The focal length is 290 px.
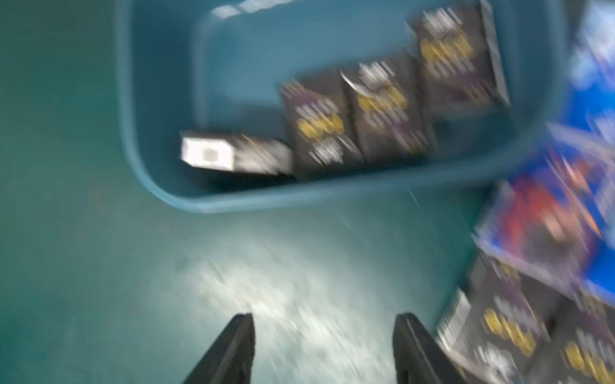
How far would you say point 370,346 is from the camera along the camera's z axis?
216 mm

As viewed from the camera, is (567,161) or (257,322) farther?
(257,322)

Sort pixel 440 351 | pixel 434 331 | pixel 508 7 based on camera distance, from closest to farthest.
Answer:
pixel 440 351
pixel 508 7
pixel 434 331

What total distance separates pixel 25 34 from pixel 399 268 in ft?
1.334

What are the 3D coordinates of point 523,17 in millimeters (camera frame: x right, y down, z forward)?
(122, -92, 157)

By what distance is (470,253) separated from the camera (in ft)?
0.667

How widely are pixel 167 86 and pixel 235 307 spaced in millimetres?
168

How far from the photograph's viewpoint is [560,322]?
6.97 inches

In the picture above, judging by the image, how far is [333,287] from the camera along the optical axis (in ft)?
0.726

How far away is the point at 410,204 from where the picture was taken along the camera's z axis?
0.690 feet

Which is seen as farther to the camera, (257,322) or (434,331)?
(257,322)

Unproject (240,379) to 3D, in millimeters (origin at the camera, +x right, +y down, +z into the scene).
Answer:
(-20, 52, 90)

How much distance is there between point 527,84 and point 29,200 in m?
0.413

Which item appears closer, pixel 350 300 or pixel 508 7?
pixel 508 7

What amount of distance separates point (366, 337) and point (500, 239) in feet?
0.363

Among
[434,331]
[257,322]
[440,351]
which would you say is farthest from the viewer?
[257,322]

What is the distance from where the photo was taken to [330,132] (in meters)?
0.204

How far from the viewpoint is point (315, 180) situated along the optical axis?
20.9 centimetres

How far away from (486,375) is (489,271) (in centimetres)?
6.0

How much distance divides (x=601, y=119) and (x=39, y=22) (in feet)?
1.529

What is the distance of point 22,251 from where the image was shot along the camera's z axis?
27.9 cm

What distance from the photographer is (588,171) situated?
0.168 m

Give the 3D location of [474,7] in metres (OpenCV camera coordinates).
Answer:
(0.107, -0.111, 0.179)
